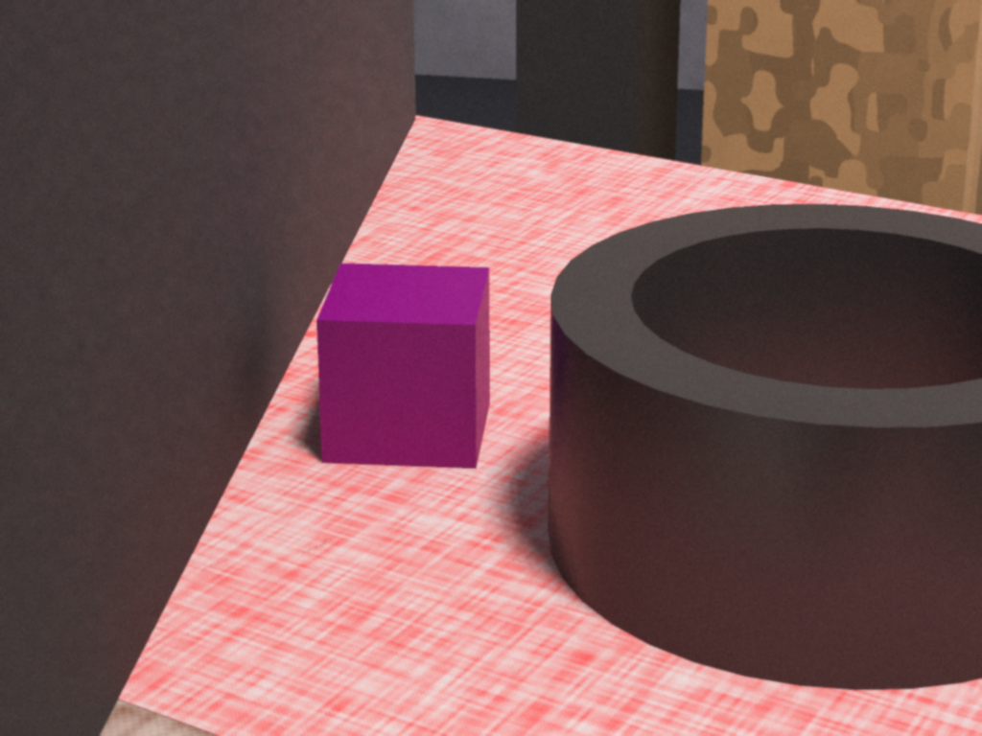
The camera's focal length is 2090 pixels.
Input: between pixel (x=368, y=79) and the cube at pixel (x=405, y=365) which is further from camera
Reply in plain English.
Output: Between the cube at pixel (x=405, y=365) and pixel (x=368, y=79), the one that lies farther from the camera is pixel (x=368, y=79).
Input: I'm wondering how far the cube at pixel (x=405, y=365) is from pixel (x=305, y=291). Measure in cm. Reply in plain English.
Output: Pixel (x=305, y=291) and the cube at pixel (x=405, y=365) are 7.6 cm apart.
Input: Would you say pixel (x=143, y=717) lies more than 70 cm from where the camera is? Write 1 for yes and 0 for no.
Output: 0
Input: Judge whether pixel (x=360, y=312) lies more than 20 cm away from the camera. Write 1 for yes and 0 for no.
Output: 1
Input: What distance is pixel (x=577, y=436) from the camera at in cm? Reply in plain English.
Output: The distance from the camera to pixel (x=577, y=436) is 36.1 cm.
